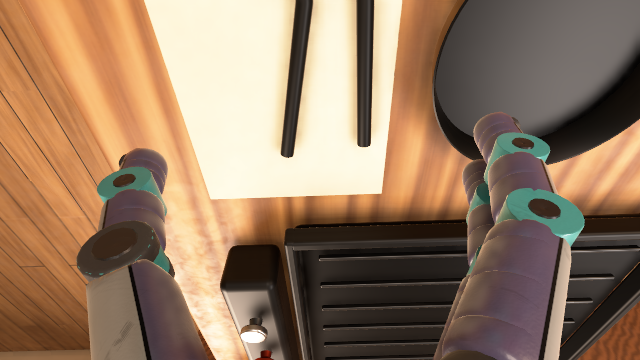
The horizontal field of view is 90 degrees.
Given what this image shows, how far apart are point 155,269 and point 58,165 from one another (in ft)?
5.472

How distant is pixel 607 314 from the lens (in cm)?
61.7

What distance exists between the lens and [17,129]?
1.243 metres

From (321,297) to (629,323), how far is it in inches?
80.99

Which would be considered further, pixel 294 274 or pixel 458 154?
pixel 294 274

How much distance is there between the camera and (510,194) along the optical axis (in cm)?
7.3

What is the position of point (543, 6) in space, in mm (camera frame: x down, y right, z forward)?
(-176, 227, 324)

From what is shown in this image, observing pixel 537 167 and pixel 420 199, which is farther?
pixel 420 199

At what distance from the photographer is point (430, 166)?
0.454m

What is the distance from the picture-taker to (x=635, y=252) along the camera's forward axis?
1.750 feet

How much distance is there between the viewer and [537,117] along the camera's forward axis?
0.402m

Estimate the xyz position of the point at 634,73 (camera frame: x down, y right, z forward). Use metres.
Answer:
(-0.122, 0.360, 0.365)

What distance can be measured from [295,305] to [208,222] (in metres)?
0.211

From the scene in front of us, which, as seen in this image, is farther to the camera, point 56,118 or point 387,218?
point 56,118

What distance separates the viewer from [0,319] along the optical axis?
2120 mm

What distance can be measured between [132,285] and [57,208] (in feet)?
6.147

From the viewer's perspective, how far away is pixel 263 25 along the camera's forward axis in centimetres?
33.4

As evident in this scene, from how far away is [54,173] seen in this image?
1.376 metres

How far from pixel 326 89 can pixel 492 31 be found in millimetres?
187

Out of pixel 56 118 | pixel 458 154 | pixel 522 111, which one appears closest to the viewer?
pixel 522 111

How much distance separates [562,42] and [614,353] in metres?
2.011

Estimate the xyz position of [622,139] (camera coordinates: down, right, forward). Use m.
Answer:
(-0.054, 0.407, 0.429)

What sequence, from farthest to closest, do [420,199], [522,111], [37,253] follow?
[37,253] → [420,199] → [522,111]
